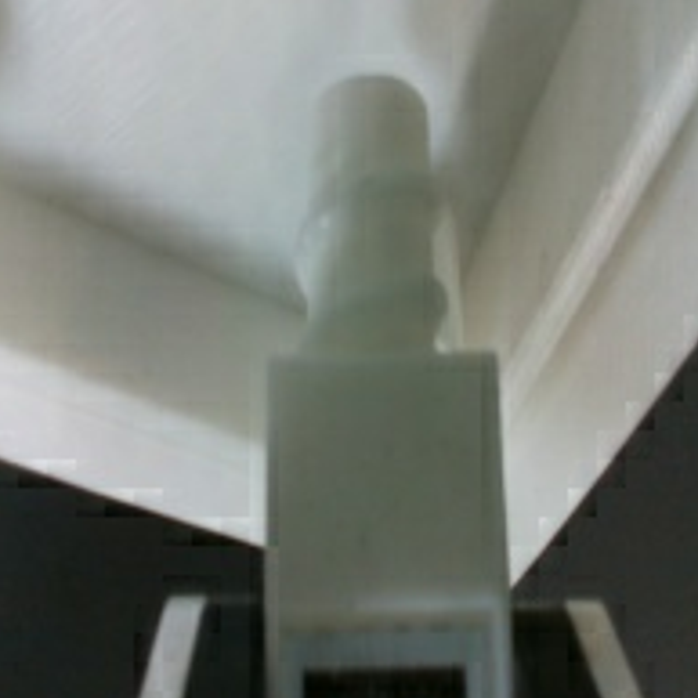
The z-distance from the camera to the surface at (x=529, y=222) is 12.1 cm.
The depth at the leg located at (x=385, y=428) is 7.4 cm.
Measured point to point, the surface at (x=34, y=182) and the surface at (x=660, y=287) are 13.4 cm apart.
